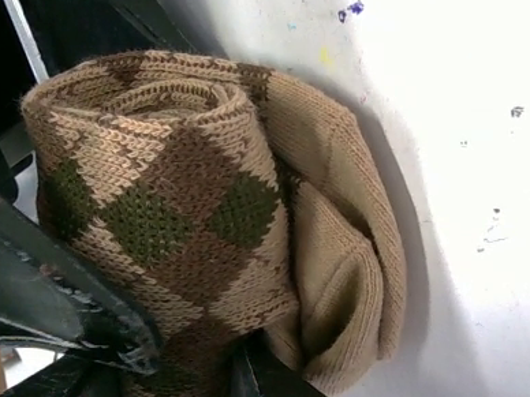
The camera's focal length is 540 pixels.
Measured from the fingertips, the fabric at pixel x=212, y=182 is 0.066 m away.
